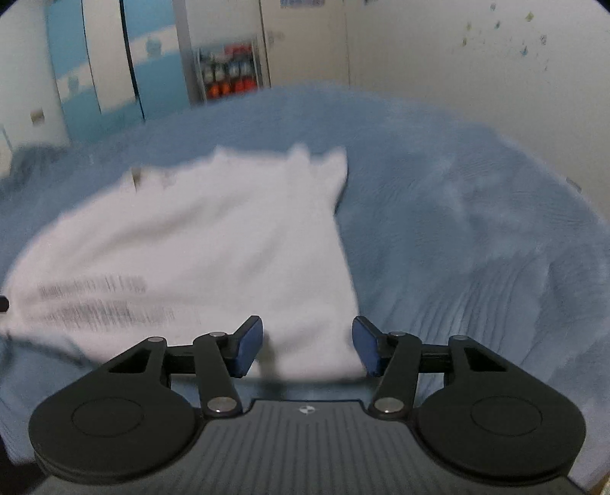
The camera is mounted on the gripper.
The bedspread at x=477, y=248 vs the pale wall at x=477, y=57, which is nearer the lens?
bedspread

Along the viewing direction, how far away is the spot at pixel x=140, y=433? Report lengths in inches. Leave out the unit.
1.6

Identify whichever of the spot at pixel x=206, y=282 and the spot at pixel x=392, y=189 lies farther from the camera.
spot at pixel x=392, y=189

what is distance of the spot at pixel x=445, y=318 to the camera
Report lengths in inches. Leave out the unit.
7.0

The spot at pixel x=412, y=20 nearer to the lens than the spot at pixel x=286, y=18? Return a boolean.
true

Give the 3D distance separating the bedspread at x=477, y=248 and the pale wall at x=477, y=57. Report lengths in inches. Leave out the unit.
55.7

i need the depth for the spot at pixel x=194, y=202
Report lengths in inches. Leave out the unit.
10.8

